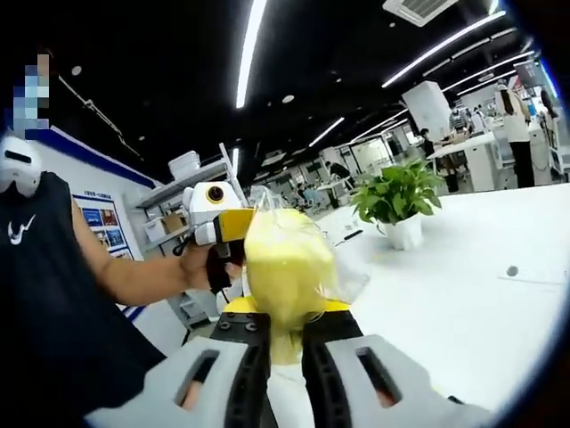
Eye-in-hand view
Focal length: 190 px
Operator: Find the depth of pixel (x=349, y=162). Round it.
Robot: The picture puts pixel (x=349, y=162) at a depth of 5.58 meters.
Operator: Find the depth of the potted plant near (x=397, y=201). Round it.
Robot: The picture puts the potted plant near (x=397, y=201) at a depth of 0.51 meters.
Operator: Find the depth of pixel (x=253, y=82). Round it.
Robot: The picture puts pixel (x=253, y=82) at a depth of 2.32 meters.
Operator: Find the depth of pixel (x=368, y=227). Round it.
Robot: The picture puts pixel (x=368, y=227) at a depth of 1.05 meters.
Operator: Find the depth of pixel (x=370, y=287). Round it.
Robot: The picture puts pixel (x=370, y=287) at a depth of 0.52 meters.
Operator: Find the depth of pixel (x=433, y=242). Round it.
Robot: The picture puts pixel (x=433, y=242) at a depth of 0.54 meters.
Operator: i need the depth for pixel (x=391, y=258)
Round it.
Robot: The camera is separated from pixel (x=391, y=258) by 0.62 meters.
